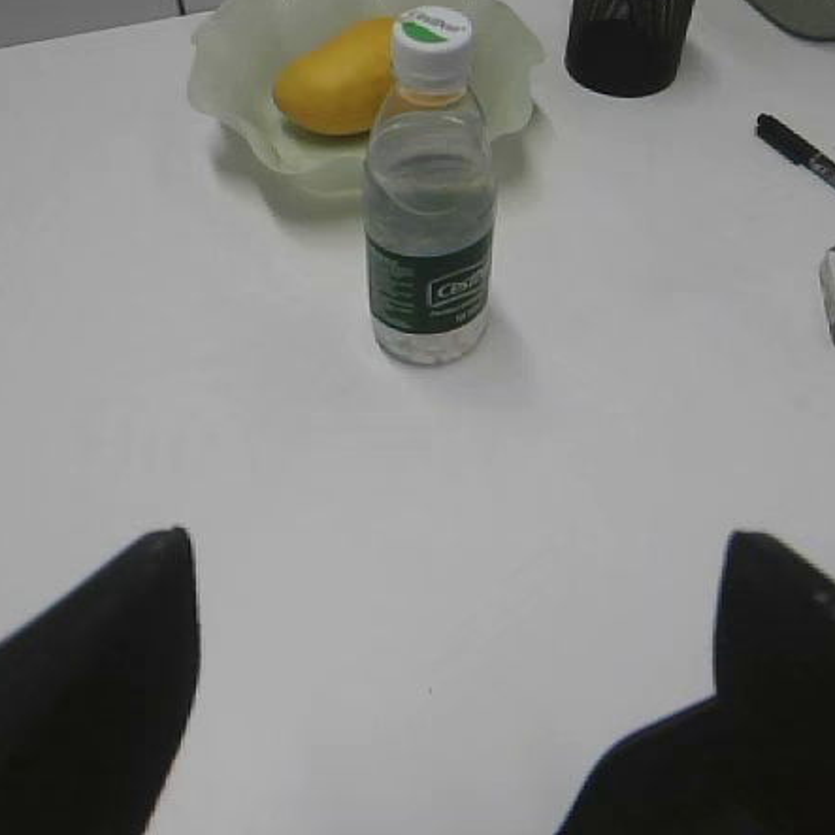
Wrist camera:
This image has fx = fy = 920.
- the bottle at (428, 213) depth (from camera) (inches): 14.9
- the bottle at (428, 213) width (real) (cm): 5.3
